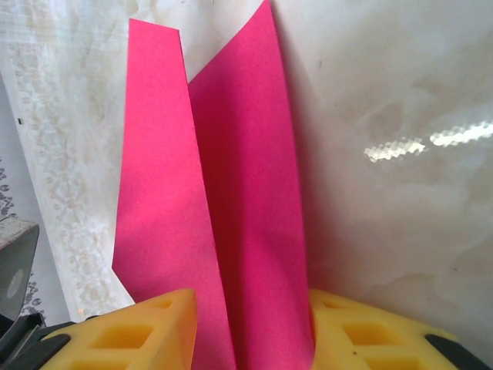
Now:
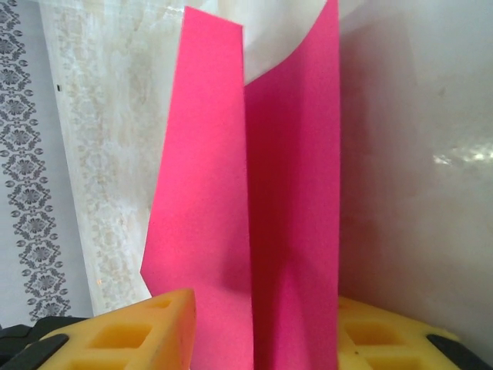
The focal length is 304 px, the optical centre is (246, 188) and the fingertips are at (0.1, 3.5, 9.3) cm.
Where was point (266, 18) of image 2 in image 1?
[194, 26]
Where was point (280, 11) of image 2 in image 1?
[205, 21]
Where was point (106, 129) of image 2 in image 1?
[72, 155]
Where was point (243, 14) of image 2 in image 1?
[175, 25]
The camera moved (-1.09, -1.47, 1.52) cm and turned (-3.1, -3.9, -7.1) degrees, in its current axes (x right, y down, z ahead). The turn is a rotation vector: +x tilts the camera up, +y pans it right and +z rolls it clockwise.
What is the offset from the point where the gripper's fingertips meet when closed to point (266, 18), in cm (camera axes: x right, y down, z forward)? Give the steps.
Match in image 1: (194, 26)
Lens distortion: small
Corrected for the turn = (194, 26) rotated by (3.1, 3.9, 7.1) degrees = (236, 1)
Parallax in x = 236 - 266 = -30 px
Pixels from centre = 236 - 246 = -10 px
Depth = (focal length * move right - pixels from centre * move ahead) / parallax = (304 * (-1.09) - (-10) * 1.52) / (-30) = (-331.36 - (-15.2)) / (-30) = -316.16 / (-30) = 10.5 cm
Right of the camera = (x - centre x) * depth / focal length = (266 - 246) * 10.5 / 304 = 0.7 cm
Down from the camera = (y - centre y) * depth / focal length = (18 - 188) * 10.5 / 304 = -5.9 cm
From the fingertips = (right, down, depth) - fingertips = (0.7, -5.9, 10.5) - (0.1, 3.5, 9.3) = (0.6, -9.4, 1.2) cm
If I closed now, would that point be between the fingertips? no
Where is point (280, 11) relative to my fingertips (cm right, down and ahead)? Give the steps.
Match in image 1: (205, 21)
Lens distortion: small
Corrected for the turn = (205, 21) rotated by (3.1, 3.9, 7.1) degrees = (247, -3)
Parallax in x = 247 - 280 = -33 px
Pixels from centre = 247 - 246 = 1 px
Depth = (focal length * move right - pixels from centre * move ahead) / parallax = (304 * (-1.09) - 1 * 1.52) / (-33) = (-331.36 - 1.52) / (-33) = -332.88 / (-33) = 10.1 cm
Right of the camera = (x - centre x) * depth / focal length = (280 - 246) * 10.1 / 304 = 1.1 cm
Down from the camera = (y - centre y) * depth / focal length = (11 - 188) * 10.1 / 304 = -5.9 cm
From the fingertips = (right, down, depth) - fingertips = (1.1, -5.9, 10.1) - (0.1, 3.5, 9.3) = (1.0, -9.4, 0.8) cm
If I closed now, would that point be between the fingertips? no
